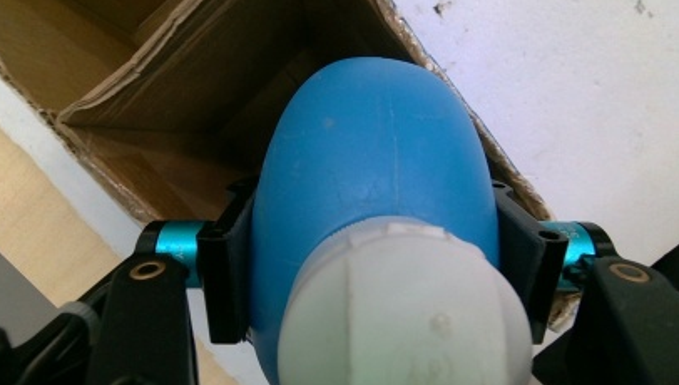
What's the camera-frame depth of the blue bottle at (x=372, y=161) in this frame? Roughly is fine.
about 8 cm
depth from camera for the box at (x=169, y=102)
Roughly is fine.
about 15 cm
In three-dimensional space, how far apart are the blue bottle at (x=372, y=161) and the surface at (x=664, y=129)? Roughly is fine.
about 31 cm
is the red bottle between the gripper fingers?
Yes, but it's blue, not red.
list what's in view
Blue bottle with white cap, cardboard box, black gripper fingers.
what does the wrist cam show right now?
A gripper with black fingers is holding a blue bottle with a white cap over an open cardboard box.
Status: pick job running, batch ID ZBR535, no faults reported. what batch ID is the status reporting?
ZBR535
